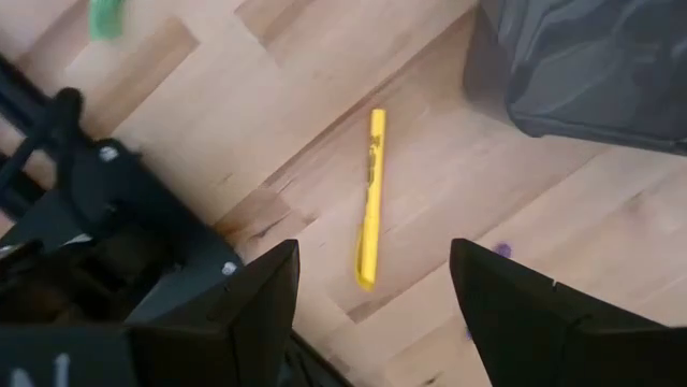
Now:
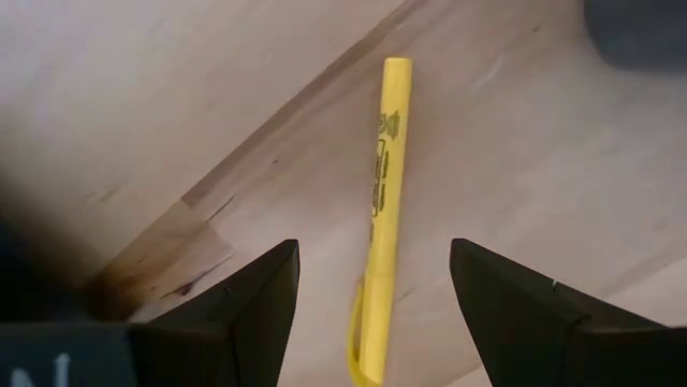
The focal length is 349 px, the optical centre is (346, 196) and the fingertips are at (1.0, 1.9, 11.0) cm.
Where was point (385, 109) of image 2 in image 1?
[373, 133]
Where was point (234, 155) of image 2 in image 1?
[295, 157]
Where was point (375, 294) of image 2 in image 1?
[370, 229]
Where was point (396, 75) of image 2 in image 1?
[378, 117]
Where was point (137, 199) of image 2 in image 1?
[240, 182]
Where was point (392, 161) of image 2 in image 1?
[377, 158]
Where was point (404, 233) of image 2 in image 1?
[384, 195]
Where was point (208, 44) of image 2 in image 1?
[284, 103]
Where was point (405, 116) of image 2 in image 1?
[383, 136]
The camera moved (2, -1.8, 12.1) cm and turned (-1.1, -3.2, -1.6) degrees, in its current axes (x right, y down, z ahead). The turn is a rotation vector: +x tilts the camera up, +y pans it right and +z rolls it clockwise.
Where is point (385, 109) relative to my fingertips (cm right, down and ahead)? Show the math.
In image 1: (373, 133)
Lens distortion: small
Corrected for the turn = (373, 133) rotated by (1.1, 3.2, 1.6) degrees = (395, 127)
Parallax in y = 127 - 109 = 18 px
Pixels from centre = 127 - 196 = -69 px
Depth = (focal length * move down - pixels from centre * move ahead) / parallax = (349 * (-1.8) - (-69) * 12.1) / 18 = (-628.2 - (-834.9)) / 18 = 206.7 / 18 = 11.5 cm
Right of the camera = (x - centre x) * depth / focal length = (385 - 346) * 11.5 / 349 = 1.3 cm
Down from the camera = (y - centre y) * depth / focal length = (109 - 196) * 11.5 / 349 = -2.9 cm
From the fingertips = (right, down, depth) - fingertips = (1.3, -2.9, 11.5) - (1.0, 1.9, 11.0) = (0.3, -4.8, 0.5) cm
Between the fingers? no
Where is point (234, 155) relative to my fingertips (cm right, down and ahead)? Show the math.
In image 1: (295, 157)
Lens distortion: small
Corrected for the turn = (295, 157) rotated by (1.1, 3.2, 1.6) degrees = (316, 149)
Parallax in x = 316 - 234 = 82 px
Pixels from centre = 316 - 346 = -30 px
Depth = (focal length * move right - pixels from centre * move ahead) / parallax = (349 * 2 - (-30) * 12.1) / 82 = (698 - (-363)) / 82 = 1061 / 82 = 12.9 cm
Right of the camera = (x - centre x) * depth / focal length = (234 - 346) * 12.9 / 349 = -4.1 cm
Down from the camera = (y - centre y) * depth / focal length = (155 - 196) * 12.9 / 349 = -1.5 cm
From the fingertips = (right, down, depth) - fingertips = (-4.1, -1.5, 12.9) - (1.0, 1.9, 11.0) = (-5.1, -3.4, 1.9) cm
Between the fingers? no
